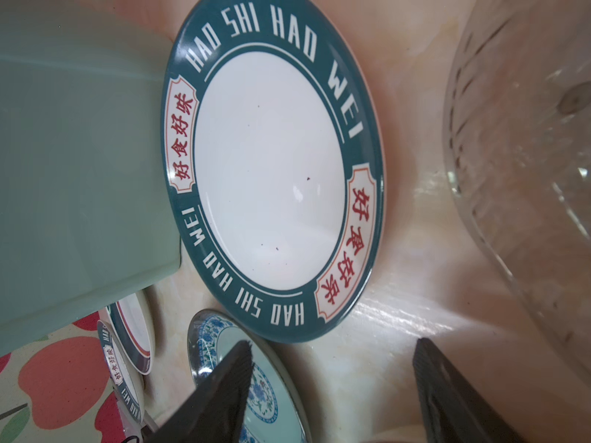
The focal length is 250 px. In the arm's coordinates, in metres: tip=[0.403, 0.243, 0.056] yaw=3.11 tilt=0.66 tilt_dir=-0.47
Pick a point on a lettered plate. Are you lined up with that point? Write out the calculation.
Lettered plate: pixel (269, 172)
Where the gripper would land if it went straight down: (376, 300)
Offset right in the picture ≈ -0.070 m
Offset up in the picture ≈ 0.060 m
Picture right, in the arm's axes = (cos(yaw), sin(yaw)) = (cos(3.11), sin(3.11)) = (-1.000, 0.032)
Picture up, in the arm's axes = (-sin(yaw), cos(yaw)) = (-0.032, -1.000)
Move = offset right × picture right + offset up × picture up = -0.070 × (-1.000, 0.032) + 0.060 × (-0.032, -1.000) = (0.068, -0.062) m
New position = tip + move = (0.403, 0.243) + (0.068, -0.062) = (0.471, 0.181) m
Distance to move = √(0.068² + (-0.062)²) = 0.092 m
Lined up (within 0.02 m)? 0.092 ≥ 0.02, so no
